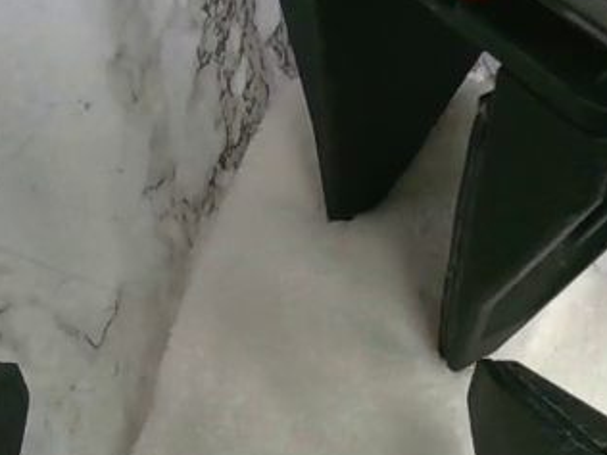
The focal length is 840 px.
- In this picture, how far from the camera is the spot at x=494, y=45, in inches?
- Close to 4.6 inches.
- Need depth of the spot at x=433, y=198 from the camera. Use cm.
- Somewhere near 22.9 centimetres.
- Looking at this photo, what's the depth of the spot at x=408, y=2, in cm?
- It's about 17.5 centimetres away.
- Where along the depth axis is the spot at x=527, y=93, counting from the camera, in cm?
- That's 11.8 centimetres.
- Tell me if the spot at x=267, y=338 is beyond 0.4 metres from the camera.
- no
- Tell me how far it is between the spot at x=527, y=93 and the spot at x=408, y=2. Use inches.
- Looks like 2.5 inches.
